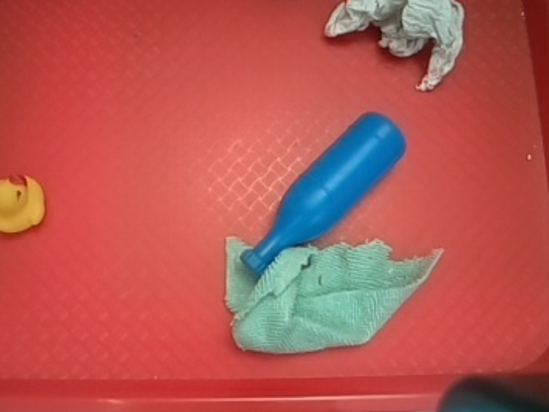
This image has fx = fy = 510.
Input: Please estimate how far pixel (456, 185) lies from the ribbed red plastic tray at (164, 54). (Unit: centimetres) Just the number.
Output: 19.6
